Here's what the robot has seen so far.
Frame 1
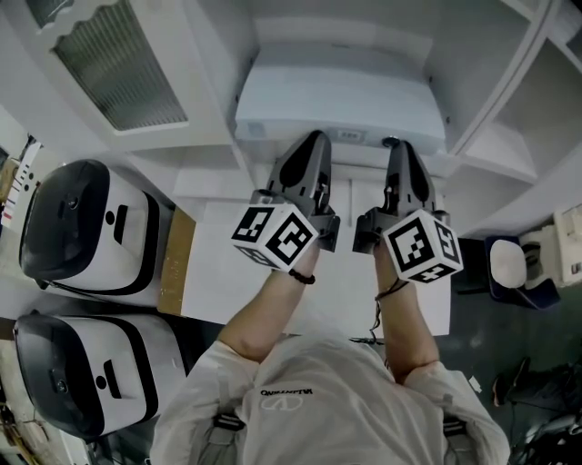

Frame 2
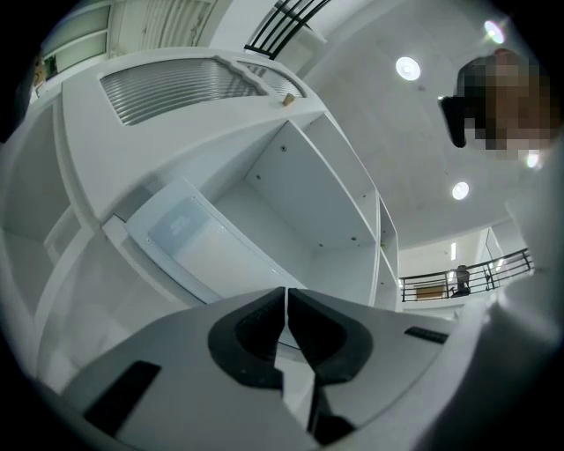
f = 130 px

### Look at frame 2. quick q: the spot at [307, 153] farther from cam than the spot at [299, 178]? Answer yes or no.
No.

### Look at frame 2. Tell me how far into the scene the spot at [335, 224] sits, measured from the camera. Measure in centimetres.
The camera is 36.9 centimetres from the spot at [335, 224].

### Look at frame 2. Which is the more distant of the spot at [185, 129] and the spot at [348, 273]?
The spot at [348, 273] is further away.

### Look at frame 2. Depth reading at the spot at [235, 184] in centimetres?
The depth is 37.9 centimetres.

